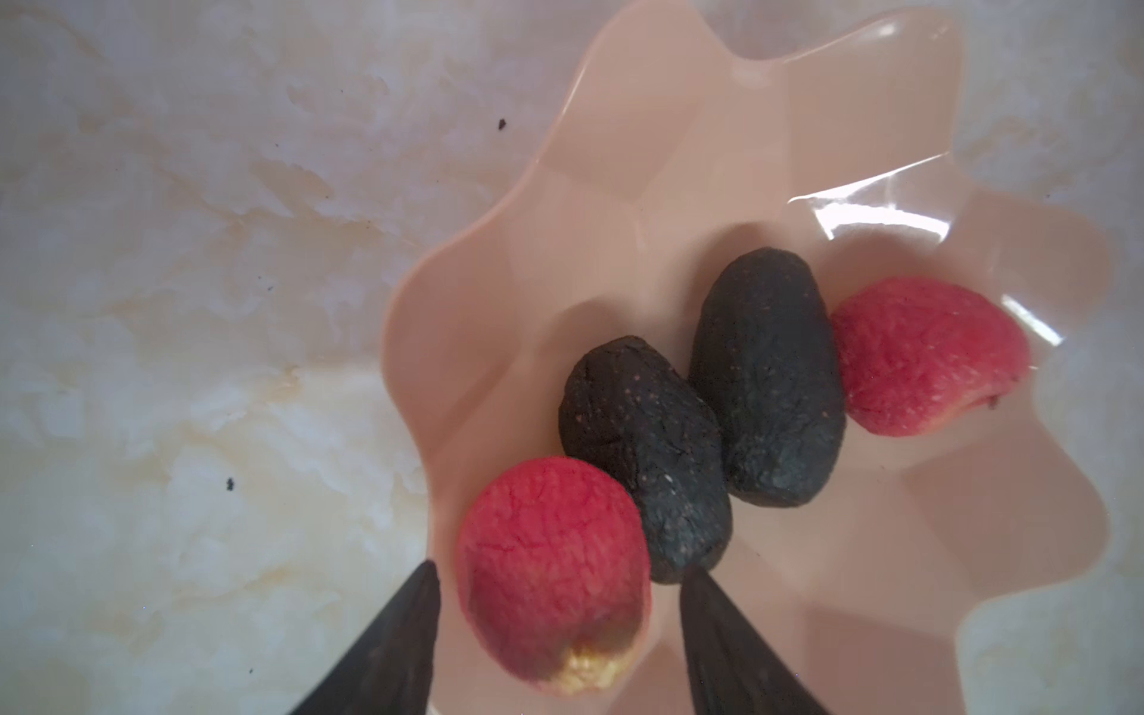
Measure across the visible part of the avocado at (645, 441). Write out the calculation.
Actual size ~ 8.0 cm
Edges: (586, 354), (722, 554)
Size in the image = sqrt((722 - 586)**2 + (554 - 354)**2) = 242 px
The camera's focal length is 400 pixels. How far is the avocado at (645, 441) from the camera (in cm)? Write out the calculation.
Distance from the camera = focal length * actual size / size in the image = 400 * 8.0 / 242 = 13.2 cm
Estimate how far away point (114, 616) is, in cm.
15.2
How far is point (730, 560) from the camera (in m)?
0.18
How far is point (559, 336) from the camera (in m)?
0.15
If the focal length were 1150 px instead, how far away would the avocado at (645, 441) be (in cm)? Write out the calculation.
Distance from the camera = focal length * actual size / size in the image = 1150 * 8.0 / 242 = 38.0 cm
